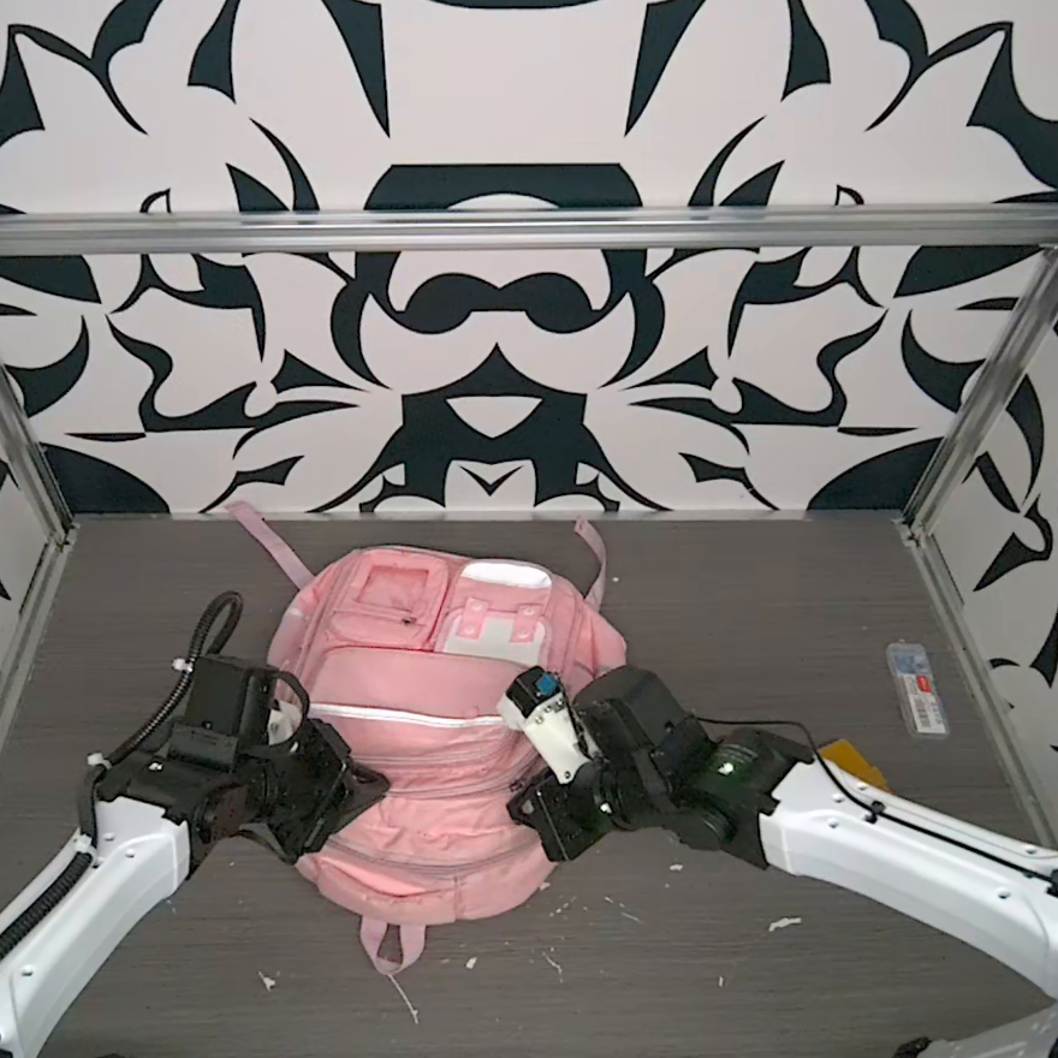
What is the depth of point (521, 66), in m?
0.853
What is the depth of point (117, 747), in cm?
65.7
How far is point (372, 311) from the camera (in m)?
1.060
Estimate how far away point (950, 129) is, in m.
0.902
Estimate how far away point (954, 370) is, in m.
1.100
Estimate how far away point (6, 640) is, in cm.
117.8
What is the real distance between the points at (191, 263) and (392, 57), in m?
0.312
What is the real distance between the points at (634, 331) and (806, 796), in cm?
68.5
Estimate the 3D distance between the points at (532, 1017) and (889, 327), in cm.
86.7
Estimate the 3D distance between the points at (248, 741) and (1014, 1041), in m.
0.539
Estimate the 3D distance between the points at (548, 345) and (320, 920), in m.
0.698
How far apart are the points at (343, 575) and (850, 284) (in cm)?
67.2
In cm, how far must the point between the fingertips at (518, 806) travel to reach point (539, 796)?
11.2
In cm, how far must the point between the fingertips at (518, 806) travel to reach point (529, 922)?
14.4
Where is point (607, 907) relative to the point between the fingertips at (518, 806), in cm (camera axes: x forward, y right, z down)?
7.6, 9.4, 11.6
